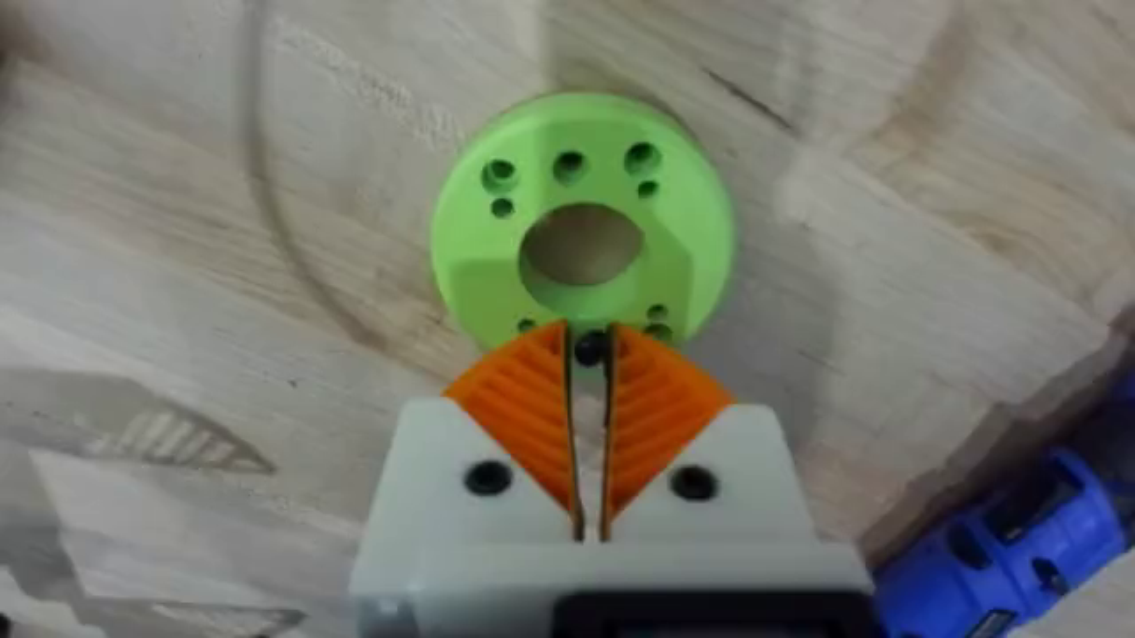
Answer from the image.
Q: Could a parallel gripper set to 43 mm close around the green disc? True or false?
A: False
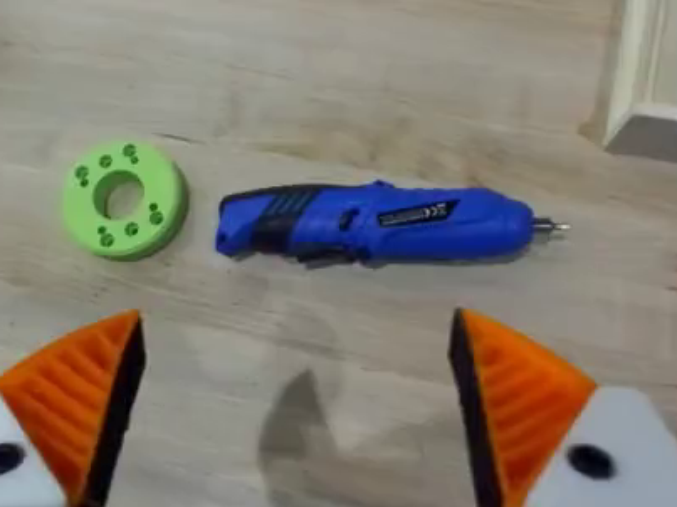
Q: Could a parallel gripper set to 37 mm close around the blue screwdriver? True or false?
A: False
